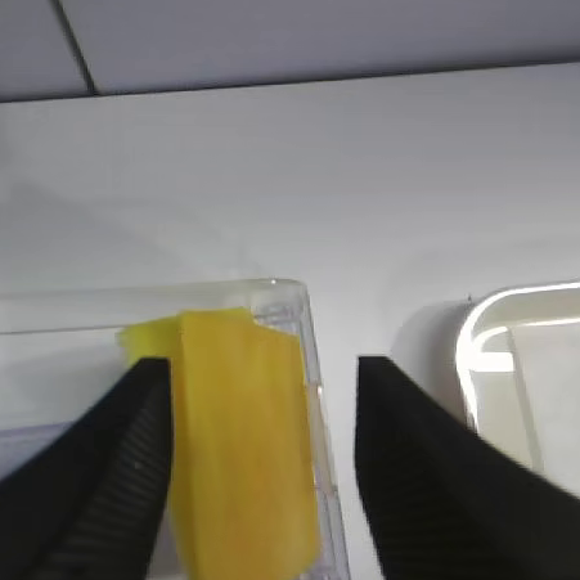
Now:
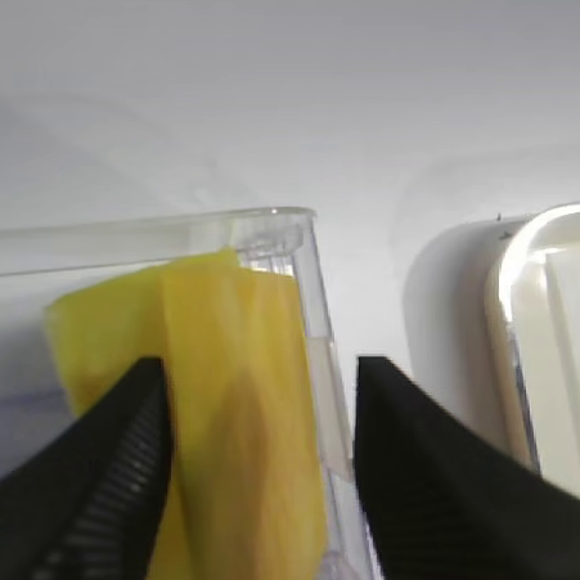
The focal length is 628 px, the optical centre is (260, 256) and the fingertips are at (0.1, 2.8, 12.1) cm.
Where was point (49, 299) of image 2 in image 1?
[113, 346]
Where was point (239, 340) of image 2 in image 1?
[244, 376]
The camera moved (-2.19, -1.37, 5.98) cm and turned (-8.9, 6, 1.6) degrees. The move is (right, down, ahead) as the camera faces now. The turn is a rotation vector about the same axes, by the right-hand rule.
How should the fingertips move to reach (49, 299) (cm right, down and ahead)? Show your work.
Match in image 1: (113, 346)
Lens distortion: small
Without the rotation = (113, 346) rotated by (8.9, -6, -1.6) degrees = (45, 254)
Disparity in y = 254 - 299 = -45 px
Pixels from centre = 254 - 256 = -2 px
Depth = (focal length × move down - pixels from centre × move ahead) / disparity = (628 × (-1.37) - (-2) × 5.98) / (-45) = (-860.36 - (-11.96)) / (-45) = -848.4 / (-45) = 18.9 cm
Right of the camera = (x - centre x) × depth / focal length = (49 - 260) × 18.9 / 628 = -6.4 cm
Down from the camera = (y - centre y) × depth / focal length = (299 - 256) × 18.9 / 628 = 1.3 cm
Offset = (right, down, depth) - fingertips = (-6.4, 1.3, 18.9) - (0.1, 2.8, 12.1) = (-6.5, -1.5, 6.8) cm
Is that point where the fingertips would close? no
